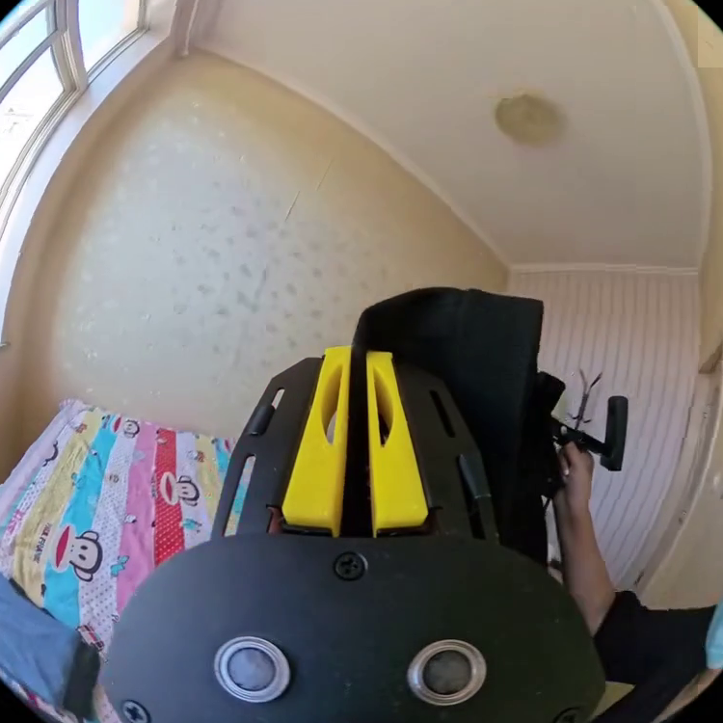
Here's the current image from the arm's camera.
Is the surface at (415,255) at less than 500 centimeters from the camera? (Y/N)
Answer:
Y
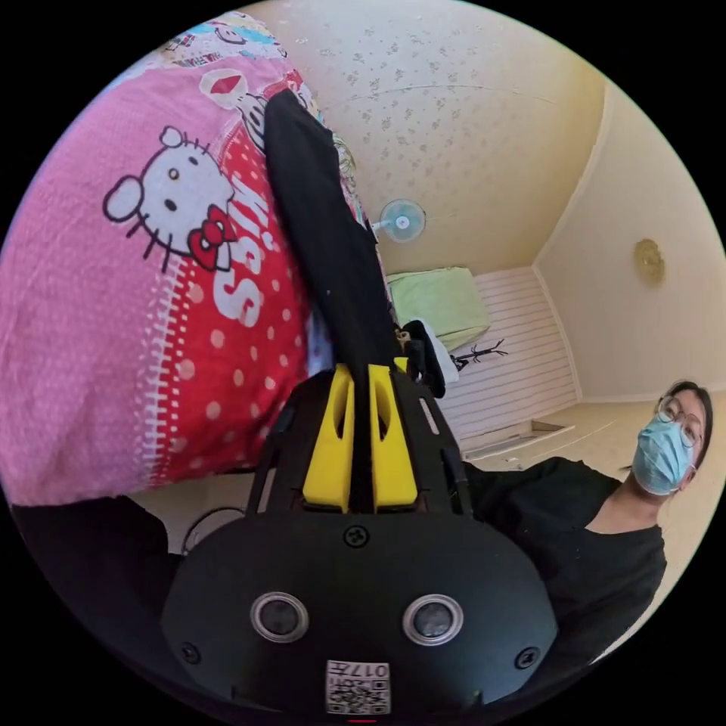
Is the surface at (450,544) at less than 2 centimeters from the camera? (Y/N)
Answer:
N
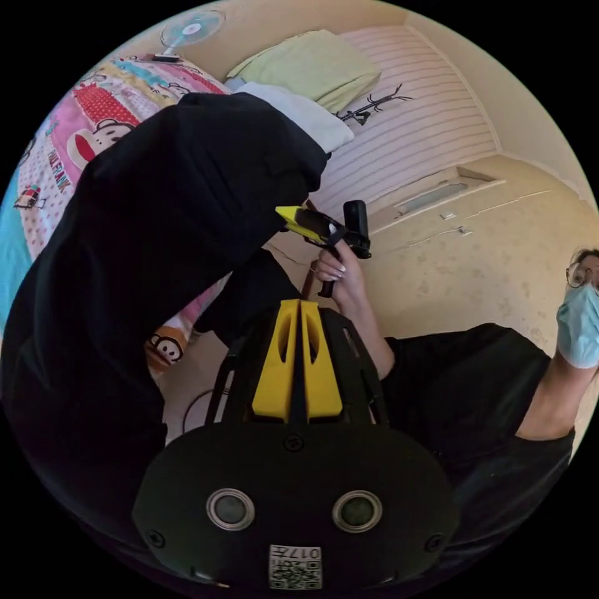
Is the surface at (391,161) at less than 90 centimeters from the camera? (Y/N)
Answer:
N
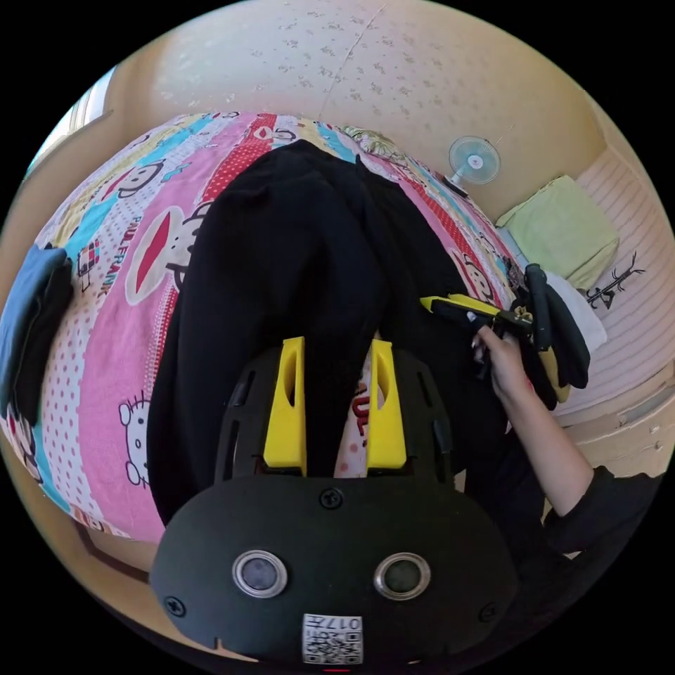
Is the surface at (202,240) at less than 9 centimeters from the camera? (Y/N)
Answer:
N
